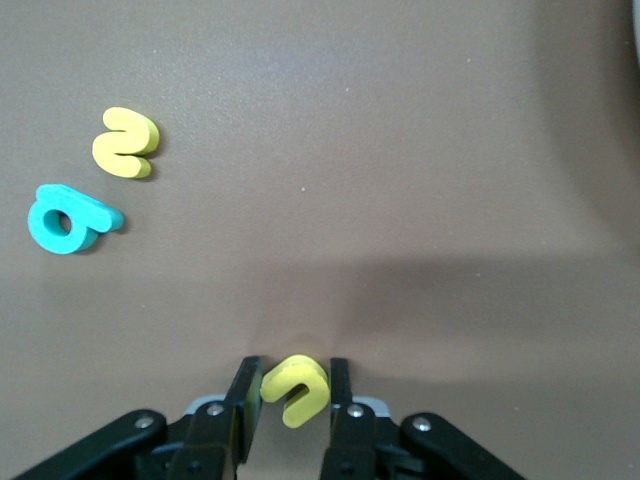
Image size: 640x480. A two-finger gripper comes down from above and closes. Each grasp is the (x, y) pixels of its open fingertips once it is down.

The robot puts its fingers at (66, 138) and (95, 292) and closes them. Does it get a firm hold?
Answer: Yes

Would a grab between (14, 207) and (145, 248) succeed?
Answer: Yes

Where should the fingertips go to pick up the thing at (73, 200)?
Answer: [[23, 188], [134, 256]]

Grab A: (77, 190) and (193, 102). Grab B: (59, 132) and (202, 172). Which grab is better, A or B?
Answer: B

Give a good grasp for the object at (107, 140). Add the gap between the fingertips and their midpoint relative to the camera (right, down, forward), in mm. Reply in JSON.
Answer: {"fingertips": [[81, 127], [180, 162]], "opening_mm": 42, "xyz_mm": [-75, -38, 150]}

